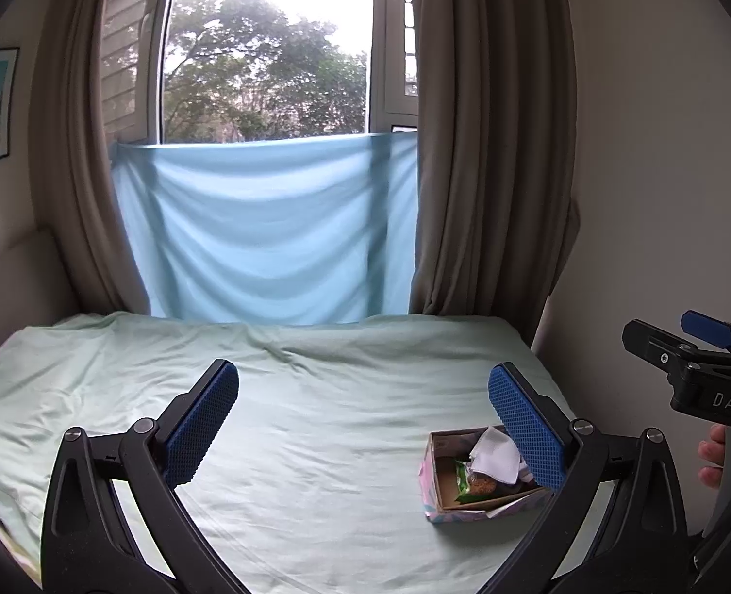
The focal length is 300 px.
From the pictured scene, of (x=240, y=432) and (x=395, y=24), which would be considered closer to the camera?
(x=240, y=432)

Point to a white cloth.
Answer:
(493, 454)

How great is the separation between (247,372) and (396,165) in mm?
840

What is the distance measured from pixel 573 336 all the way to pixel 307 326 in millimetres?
911

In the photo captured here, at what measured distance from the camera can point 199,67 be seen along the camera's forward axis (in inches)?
29.44

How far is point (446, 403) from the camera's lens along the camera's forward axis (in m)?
0.715

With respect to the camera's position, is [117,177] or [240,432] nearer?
[240,432]

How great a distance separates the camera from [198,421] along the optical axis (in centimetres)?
8.1

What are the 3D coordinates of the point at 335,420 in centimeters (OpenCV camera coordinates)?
(-7.1, 29.9, 67.7)

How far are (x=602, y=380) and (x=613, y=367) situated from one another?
0.067 m

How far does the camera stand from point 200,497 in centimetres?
44.8

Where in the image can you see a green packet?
(467, 484)

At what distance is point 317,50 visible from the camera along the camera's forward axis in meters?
0.783

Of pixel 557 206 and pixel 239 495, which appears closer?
pixel 239 495

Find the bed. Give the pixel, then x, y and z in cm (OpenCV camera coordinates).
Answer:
[292,418], at (-17.7, 29.9, 67.4)

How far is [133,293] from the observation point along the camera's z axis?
1001 millimetres

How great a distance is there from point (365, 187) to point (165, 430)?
3.401 feet

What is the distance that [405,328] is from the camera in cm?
92.0

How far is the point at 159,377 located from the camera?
0.721 m

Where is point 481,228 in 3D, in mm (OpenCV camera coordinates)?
(382, -223, 914)

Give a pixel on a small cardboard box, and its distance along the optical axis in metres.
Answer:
[472, 508], 0.394 metres
